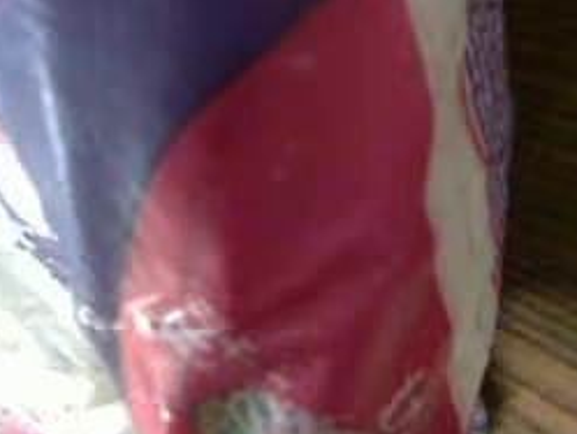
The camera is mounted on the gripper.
Question: Which is closer to the camera if you compare the spot at (568,428) and the spot at (441,31)?
Answer: I'd say the spot at (441,31).

Question: Distance from the spot at (568,428) to the spot at (466,198)?
Answer: Somewhere around 5.5 centimeters.

Question: between the spot at (24,59) and the spot at (515,207) which is further from camera
Answer: My answer is the spot at (515,207).

Question: In this picture, how far from the camera is the spot at (79,214)?
Answer: Around 6.5 centimeters.

Question: Camera distance of the spot at (513,326)?
Answer: That's 10.9 centimeters.

Question: So how far away from us is the spot at (466,198) in this picture?
Answer: Somewhere near 6.9 centimeters.

Question: What's the spatial distance between the spot at (513,326) and the spot at (515,207)?
Answer: Roughly 1.8 centimeters.

